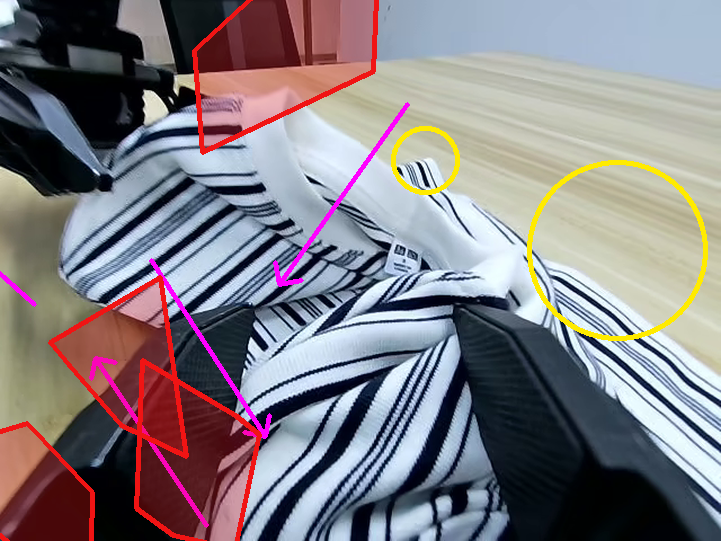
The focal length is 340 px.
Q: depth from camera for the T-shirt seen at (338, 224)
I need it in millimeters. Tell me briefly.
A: The camera is 135 millimeters from the T-shirt seen at (338, 224).
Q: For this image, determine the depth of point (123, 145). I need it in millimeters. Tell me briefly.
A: 136 millimeters from the camera.
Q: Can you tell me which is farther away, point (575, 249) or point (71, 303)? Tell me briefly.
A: Point (575, 249) is further away.
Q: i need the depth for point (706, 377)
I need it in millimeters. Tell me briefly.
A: The depth is 126 millimeters.
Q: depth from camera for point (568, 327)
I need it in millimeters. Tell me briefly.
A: Estimated at 142 millimeters.
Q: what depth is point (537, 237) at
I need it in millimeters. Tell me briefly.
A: 205 millimeters or so.
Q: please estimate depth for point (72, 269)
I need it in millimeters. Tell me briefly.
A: Close to 141 millimeters.
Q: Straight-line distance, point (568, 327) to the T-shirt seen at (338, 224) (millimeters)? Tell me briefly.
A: Roughly 104 millimeters.
